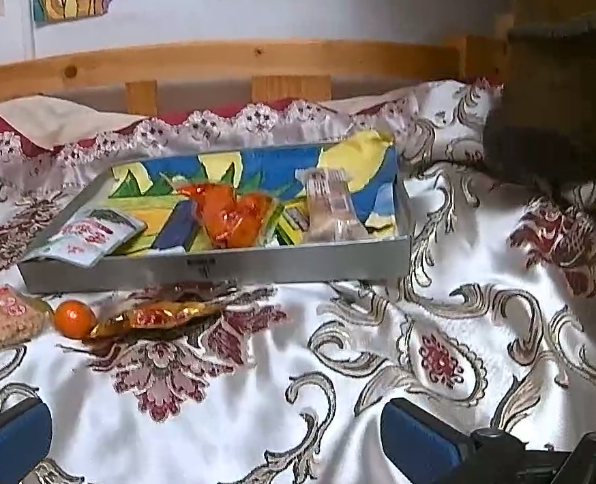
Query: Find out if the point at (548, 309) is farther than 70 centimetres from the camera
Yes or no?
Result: No
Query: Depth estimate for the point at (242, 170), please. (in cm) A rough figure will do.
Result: I'd estimate 60 centimetres.
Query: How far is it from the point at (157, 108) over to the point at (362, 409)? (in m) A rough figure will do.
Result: roughly 0.59 metres
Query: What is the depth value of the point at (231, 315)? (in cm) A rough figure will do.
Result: Around 34 centimetres.
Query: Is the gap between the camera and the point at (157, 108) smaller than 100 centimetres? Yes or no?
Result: Yes
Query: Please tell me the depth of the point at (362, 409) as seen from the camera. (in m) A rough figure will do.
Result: 0.27 metres, roughly.
